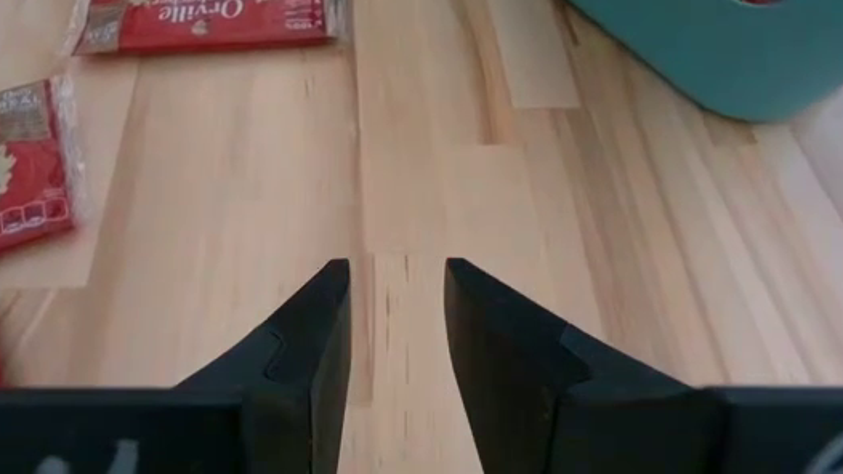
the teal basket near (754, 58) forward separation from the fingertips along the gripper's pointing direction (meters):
0.18
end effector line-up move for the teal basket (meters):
0.20 to the right, 0.03 up
